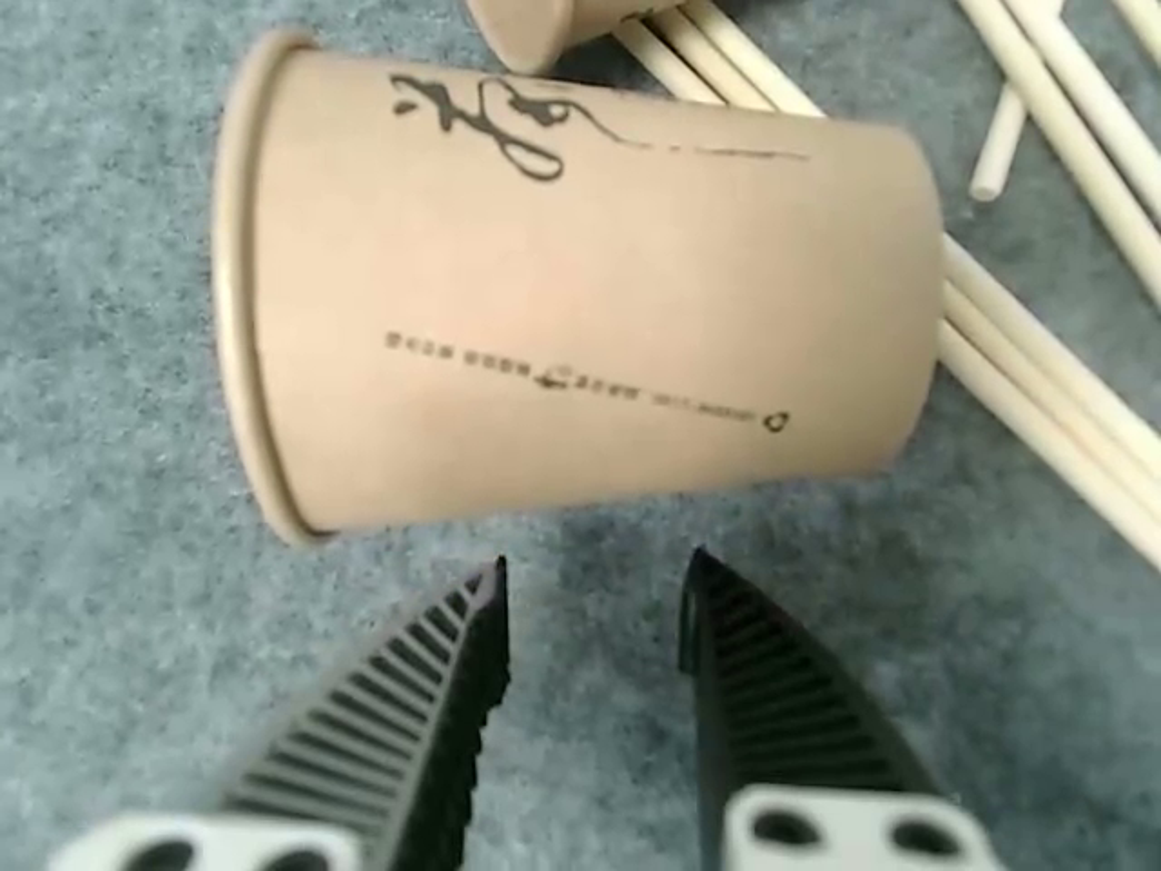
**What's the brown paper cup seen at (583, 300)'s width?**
2.1 inches

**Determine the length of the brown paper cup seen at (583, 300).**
3.3 inches

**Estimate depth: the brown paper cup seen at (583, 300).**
3.6 inches

